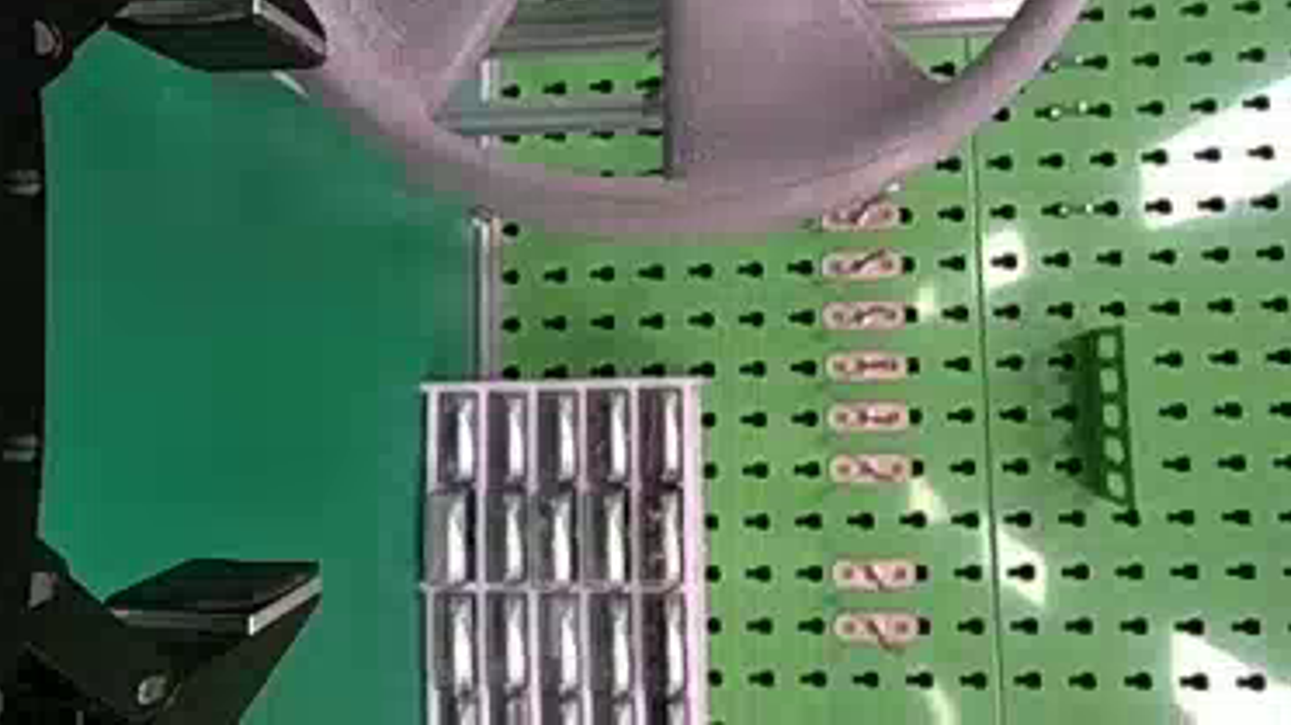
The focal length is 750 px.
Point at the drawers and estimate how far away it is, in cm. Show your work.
Pixel: (560, 584)
Edges: (421, 551), (699, 551)
Apparent size = 699 − 421 = 278 px
Actual size ≈ 21.8 cm
Distance from the camera = focal length × actual size ÷ apparent size = 750 × 21.8 ÷ 278 = 58.8 cm
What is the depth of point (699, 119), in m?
0.226
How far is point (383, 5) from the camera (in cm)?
22.4
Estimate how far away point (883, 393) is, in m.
0.724
